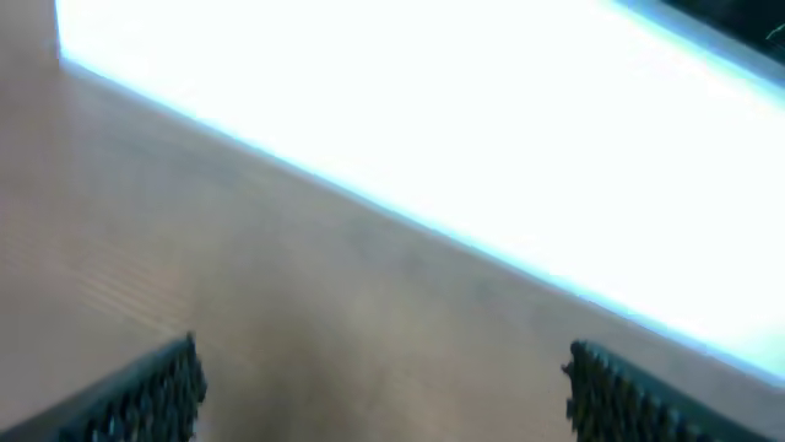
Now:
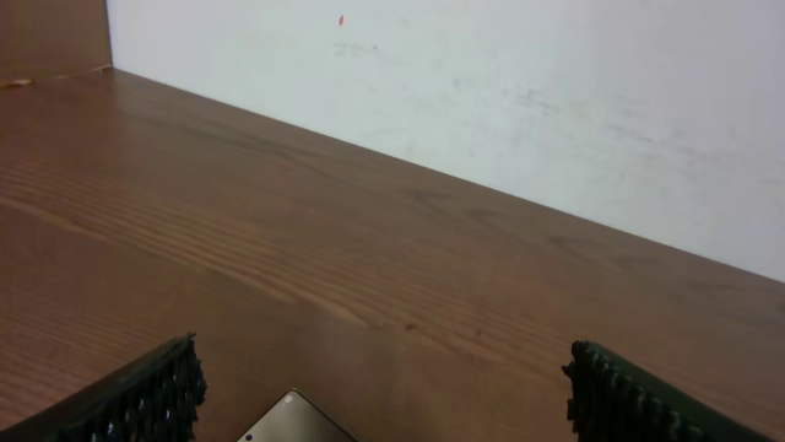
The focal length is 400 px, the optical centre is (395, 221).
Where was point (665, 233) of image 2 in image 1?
[585, 290]
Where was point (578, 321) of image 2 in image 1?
[471, 388]
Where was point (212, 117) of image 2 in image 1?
[161, 130]
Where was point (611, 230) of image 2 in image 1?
[537, 281]
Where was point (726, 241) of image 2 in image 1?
[638, 303]
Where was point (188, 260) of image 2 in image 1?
[103, 315]
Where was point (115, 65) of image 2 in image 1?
[64, 55]
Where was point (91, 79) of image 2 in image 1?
[34, 72]
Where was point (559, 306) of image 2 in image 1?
[459, 371]
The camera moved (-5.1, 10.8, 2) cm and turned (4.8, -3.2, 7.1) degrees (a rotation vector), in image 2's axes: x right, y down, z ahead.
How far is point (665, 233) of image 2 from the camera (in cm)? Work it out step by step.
Same point in image 1: (585, 290)
Lens distortion: small
Corrected for the turn = (585, 290) rotated by (-4.8, 3.2, -7.1) degrees = (626, 301)
Parallax in y = 301 − 233 = 68 px
Pixels from centre = 301 − 221 = 80 px
Depth = (focal length × move down − pixels from centre × move ahead) ÷ parallax = (400 × 10.8 − 80 × 2) ÷ 68 = (4320 − 160) ÷ 68 = 4160 ÷ 68 = 61.2 cm
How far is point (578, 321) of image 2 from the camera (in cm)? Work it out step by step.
Same point in image 1: (471, 388)
Lens distortion: small
Corrected for the turn = (471, 388) rotated by (-4.8, 3.2, -7.1) degrees = (521, 419)
Parallax in y = 419 − 321 = 98 px
Pixels from centre = 419 − 221 = 198 px
Depth = (focal length × move down − pixels from centre × move ahead) ÷ parallax = (400 × 10.8 − 198 × 2) ÷ 98 = (4320 − 396) ÷ 98 = 3924 ÷ 98 = 40.0 cm
